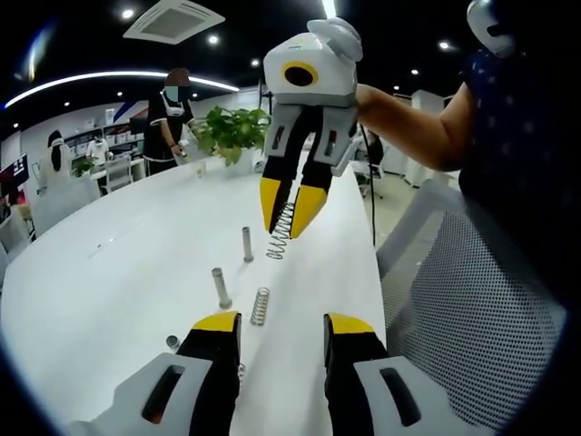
### is the camera less than 33 cm away from point <335, 222>
no

### Straight-line distance, point <217, 168> to point <150, 358>?
102.9 cm

### Depth to point <217, 168>, please.
101.2 cm

### If I'm looking through this camera, how far away is point <319, 202>?
15.2 cm

### Quick one: depth of point <150, 358>?
12.9 cm

### Find which of point <348, 128> and point <410, 339> lies farther from the camera.
point <410, 339>

### Find the depth of point <345, 275>.
27.5 cm

